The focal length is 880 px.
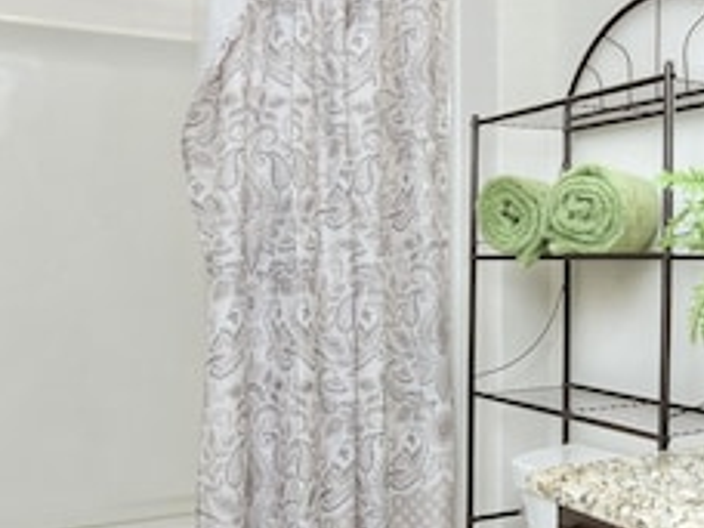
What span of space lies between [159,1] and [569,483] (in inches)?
76.7

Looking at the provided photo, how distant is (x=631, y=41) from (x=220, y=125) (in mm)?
831

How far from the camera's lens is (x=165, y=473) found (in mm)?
2536

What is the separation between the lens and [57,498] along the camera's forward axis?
2.43 m

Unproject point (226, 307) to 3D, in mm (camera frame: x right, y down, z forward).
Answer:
(-227, 81, 1725)

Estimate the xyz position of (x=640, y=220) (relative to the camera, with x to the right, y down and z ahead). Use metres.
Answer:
(0.51, -0.08, 1.49)

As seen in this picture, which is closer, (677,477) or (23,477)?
(677,477)

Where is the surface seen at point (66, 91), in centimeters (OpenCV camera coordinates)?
(-74, -46, 245)

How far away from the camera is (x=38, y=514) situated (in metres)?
2.41

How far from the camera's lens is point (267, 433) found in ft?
5.80

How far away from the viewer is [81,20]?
243 centimetres

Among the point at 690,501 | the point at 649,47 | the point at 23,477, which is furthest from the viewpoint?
the point at 23,477

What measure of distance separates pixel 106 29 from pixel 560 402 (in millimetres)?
1558

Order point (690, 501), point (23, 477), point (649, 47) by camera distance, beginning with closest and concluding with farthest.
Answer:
point (690, 501)
point (649, 47)
point (23, 477)

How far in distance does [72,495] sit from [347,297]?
1103 millimetres

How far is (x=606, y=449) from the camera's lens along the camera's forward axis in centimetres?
173

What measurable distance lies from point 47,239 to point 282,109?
97cm

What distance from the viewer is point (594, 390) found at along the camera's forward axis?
181cm

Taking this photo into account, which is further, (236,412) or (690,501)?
(236,412)

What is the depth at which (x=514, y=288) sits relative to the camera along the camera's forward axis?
6.32ft

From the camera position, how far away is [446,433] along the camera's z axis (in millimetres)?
1883

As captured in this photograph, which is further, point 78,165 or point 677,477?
point 78,165

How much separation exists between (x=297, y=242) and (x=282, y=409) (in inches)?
13.0
